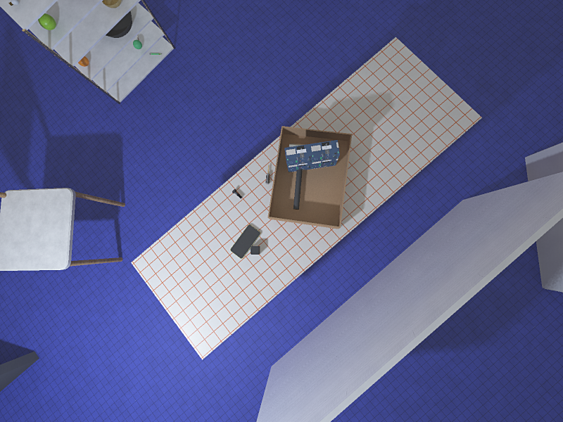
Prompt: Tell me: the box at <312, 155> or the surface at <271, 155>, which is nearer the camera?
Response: When the box at <312, 155> and the surface at <271, 155> are compared by distance to the camera, the closer is the box at <312, 155>.

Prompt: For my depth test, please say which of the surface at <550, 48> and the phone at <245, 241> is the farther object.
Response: Of the pair the surface at <550, 48> and the phone at <245, 241>, the one farther out is the surface at <550, 48>.

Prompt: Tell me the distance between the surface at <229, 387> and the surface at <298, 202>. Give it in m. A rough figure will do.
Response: The real-world distance between the surface at <229, 387> and the surface at <298, 202> is approximately 1.3m.

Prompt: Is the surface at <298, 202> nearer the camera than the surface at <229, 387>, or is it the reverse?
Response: Between the surface at <298, 202> and the surface at <229, 387>, the lens is nearest to the surface at <298, 202>.

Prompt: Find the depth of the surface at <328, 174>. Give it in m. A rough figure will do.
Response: The camera depth at the surface at <328, 174> is 1.2m.

